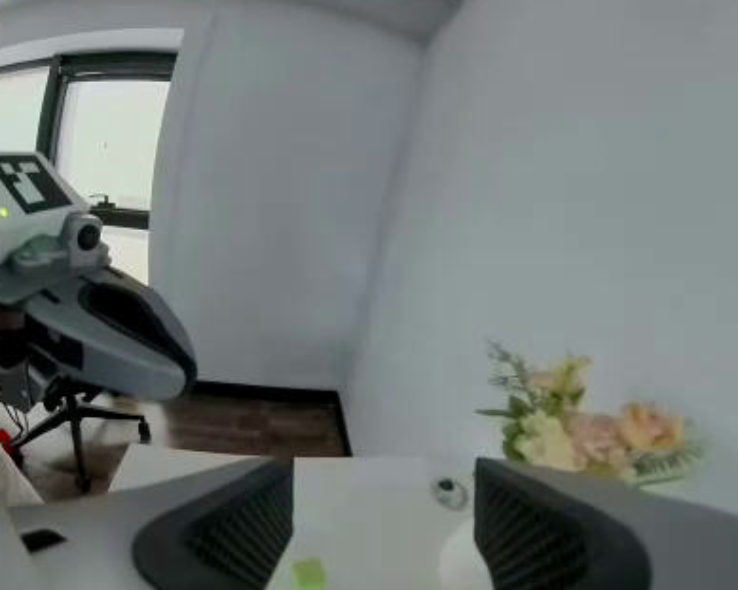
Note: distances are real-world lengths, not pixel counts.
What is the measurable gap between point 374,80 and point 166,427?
6.488 feet

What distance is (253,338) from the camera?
55.20 inches

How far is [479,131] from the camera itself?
64.5 cm

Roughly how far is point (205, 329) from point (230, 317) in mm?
147

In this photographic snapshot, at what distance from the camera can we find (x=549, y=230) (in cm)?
41.5

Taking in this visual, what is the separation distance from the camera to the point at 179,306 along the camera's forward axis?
125.0cm

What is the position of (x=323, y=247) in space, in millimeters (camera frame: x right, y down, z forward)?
(-214, -224, 1336)

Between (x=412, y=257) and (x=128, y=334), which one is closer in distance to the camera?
(x=128, y=334)

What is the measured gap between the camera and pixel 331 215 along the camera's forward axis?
4.260 ft

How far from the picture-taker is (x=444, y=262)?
72.6cm

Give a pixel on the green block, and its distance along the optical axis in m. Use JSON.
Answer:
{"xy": [306, 575], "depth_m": 0.220}

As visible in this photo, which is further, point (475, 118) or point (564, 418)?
point (475, 118)

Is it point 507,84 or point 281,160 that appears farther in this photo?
point 281,160

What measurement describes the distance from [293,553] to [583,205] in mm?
612

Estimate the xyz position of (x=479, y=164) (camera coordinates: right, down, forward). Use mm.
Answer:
(260, -319, 635)

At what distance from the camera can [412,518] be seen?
342 mm

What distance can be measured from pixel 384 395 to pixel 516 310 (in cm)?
64.5

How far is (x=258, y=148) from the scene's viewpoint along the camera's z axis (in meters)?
1.132
